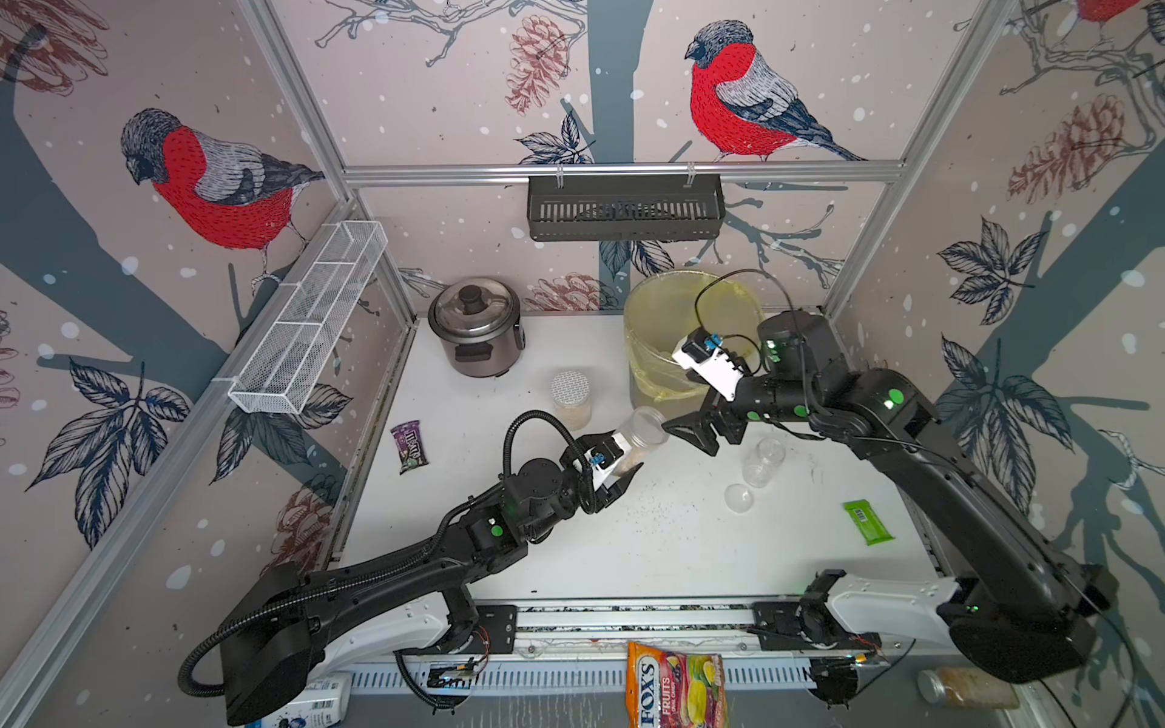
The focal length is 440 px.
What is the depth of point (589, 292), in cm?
123.6
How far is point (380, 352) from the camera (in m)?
1.185
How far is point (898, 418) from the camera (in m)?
0.416
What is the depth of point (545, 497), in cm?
54.3
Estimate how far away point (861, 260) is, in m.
1.115
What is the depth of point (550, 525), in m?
0.612
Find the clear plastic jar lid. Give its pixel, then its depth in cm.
(736, 497), 90.3 cm
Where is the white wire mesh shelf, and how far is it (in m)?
(354, 246), 0.948 m
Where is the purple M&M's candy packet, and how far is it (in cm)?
(411, 455), 94.7 cm
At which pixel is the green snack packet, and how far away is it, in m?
(874, 531), 0.845 m
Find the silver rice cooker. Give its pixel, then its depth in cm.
(476, 320), 98.7 cm
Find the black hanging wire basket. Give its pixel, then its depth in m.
(597, 207), 1.080 m
